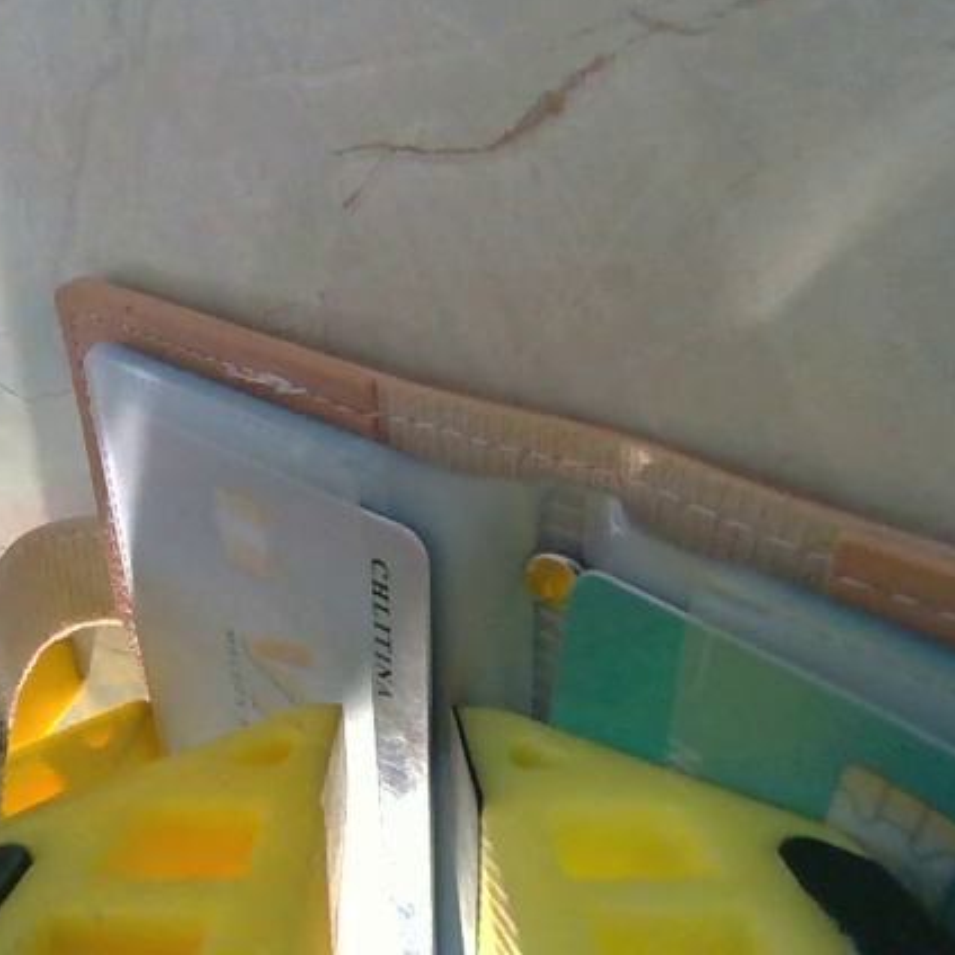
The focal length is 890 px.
Which side of the grey-white card at 273,595, left or right in the camera view, faces away from the teal card at 735,739?
1. left
2. right
1.

To stretch a string straight from the camera to one object, which needs the longer string, the grey-white card at 273,595 or the teal card at 735,739?
1. the grey-white card
2. the teal card
1.

If the gripper moved sideways into the strap at 16,643, which side of the gripper, right or left, would trail behind the contact, as the camera sees it?
1. left
2. right
2.

If someone at the camera is told to take the leftmost of the two, which do they pick, the teal card at 735,739 or the grey-white card at 273,595?
1. the grey-white card
2. the teal card
1.

If you ran a tape measure from the lens to each object, which of the teal card at 735,739 or the strap at 16,643 would give the smaller reading?
1. the strap
2. the teal card
2.

